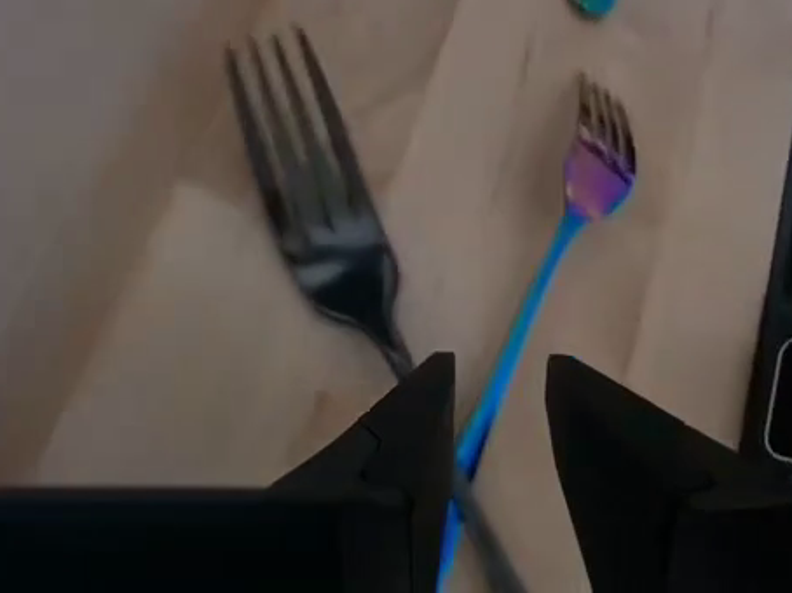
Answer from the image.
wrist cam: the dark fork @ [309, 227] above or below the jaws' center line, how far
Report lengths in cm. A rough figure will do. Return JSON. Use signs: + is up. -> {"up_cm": 2}
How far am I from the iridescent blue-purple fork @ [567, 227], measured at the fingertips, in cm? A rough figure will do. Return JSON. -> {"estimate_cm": 8}
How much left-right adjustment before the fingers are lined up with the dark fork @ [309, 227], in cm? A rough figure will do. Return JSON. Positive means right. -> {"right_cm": -5}
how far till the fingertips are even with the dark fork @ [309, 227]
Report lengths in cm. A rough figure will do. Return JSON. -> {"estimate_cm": 3}
